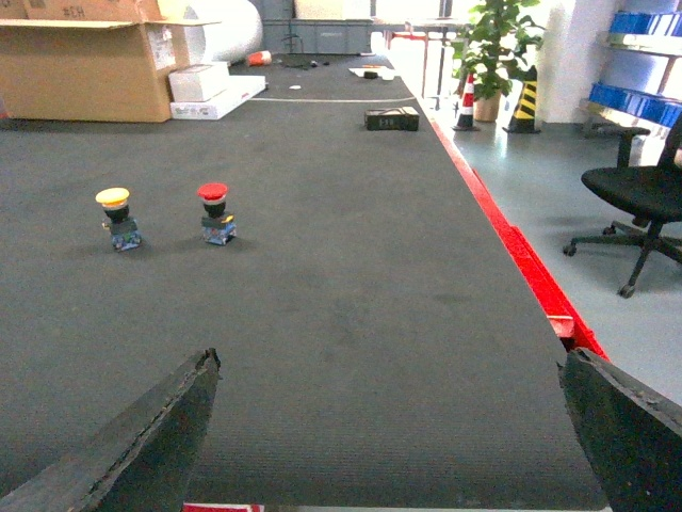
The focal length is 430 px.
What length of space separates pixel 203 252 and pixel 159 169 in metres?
0.403

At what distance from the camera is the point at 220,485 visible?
1.093 ft

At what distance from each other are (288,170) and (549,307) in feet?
1.918

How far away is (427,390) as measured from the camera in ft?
1.239

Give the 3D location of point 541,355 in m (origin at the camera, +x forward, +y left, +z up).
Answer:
(0.416, -0.188, -0.088)

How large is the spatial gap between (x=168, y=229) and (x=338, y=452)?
0.444 meters

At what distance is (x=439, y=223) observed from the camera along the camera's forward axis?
0.674m

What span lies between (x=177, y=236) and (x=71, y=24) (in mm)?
766

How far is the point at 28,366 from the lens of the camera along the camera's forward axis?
1.308 feet

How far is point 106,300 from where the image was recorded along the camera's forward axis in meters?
0.485

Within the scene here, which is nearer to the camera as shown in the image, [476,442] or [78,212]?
[476,442]

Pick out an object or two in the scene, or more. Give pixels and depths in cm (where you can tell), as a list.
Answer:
- office chair [639,202]
- black table [353,320]: 45.9 cm

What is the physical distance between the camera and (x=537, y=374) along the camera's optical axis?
0.394m

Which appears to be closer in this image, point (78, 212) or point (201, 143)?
point (78, 212)

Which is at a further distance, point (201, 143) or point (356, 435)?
point (201, 143)

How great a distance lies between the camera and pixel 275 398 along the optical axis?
1.213 feet

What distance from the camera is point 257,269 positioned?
546mm

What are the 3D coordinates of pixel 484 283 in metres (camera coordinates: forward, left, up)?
(0.526, -0.167, -0.021)
